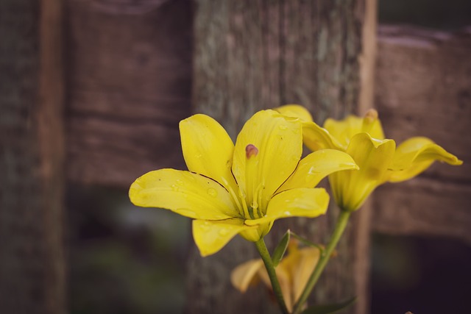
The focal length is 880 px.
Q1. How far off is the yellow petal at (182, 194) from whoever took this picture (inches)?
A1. It's about 18.4 in away.

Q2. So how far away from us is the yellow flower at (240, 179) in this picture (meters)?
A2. Somewhere near 0.491 m.

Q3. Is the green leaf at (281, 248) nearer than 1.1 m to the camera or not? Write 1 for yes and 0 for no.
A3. 1

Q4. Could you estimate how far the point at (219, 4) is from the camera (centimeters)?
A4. Around 63.6 cm.

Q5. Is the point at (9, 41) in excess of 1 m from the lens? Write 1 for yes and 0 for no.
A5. 0

